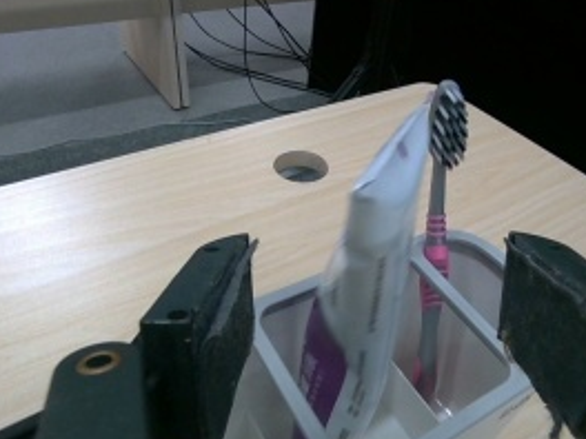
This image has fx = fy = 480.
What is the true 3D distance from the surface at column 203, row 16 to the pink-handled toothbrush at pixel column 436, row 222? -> 210.2 cm
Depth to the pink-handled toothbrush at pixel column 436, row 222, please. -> 20.1 cm
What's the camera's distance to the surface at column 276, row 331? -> 19.0 cm
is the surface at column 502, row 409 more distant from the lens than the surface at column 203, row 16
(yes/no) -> No
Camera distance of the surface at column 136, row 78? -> 190.9 cm
